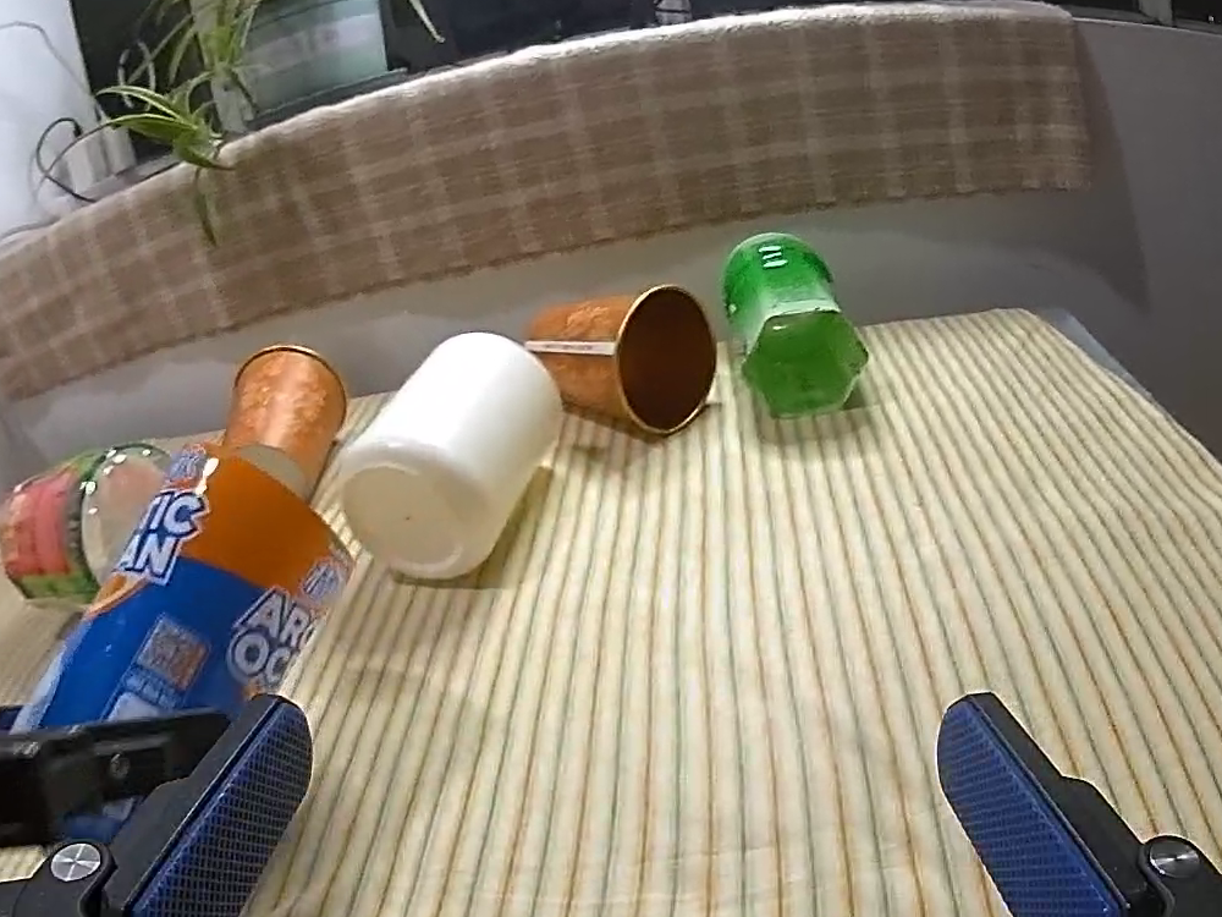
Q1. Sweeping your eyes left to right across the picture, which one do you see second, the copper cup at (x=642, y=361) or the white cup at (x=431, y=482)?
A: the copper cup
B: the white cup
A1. A

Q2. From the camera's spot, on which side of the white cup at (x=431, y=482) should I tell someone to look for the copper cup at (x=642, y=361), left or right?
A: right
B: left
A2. A

